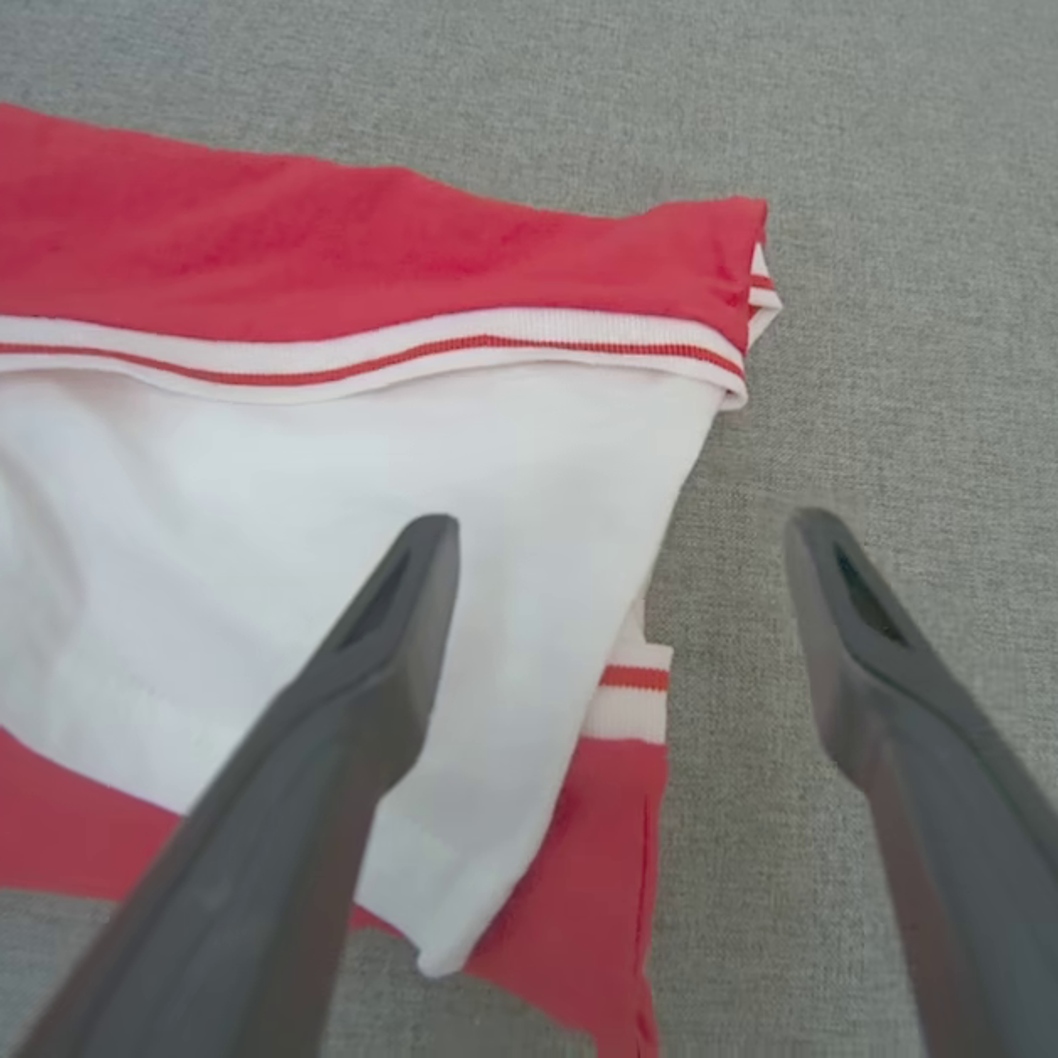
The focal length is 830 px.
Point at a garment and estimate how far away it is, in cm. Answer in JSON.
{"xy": [53, 246], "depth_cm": 17.9}
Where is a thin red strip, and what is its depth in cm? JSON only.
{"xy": [480, 339], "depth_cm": 16.5}
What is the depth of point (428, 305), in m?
0.174
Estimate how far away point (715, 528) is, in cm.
18.6
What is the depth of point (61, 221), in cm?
18.0
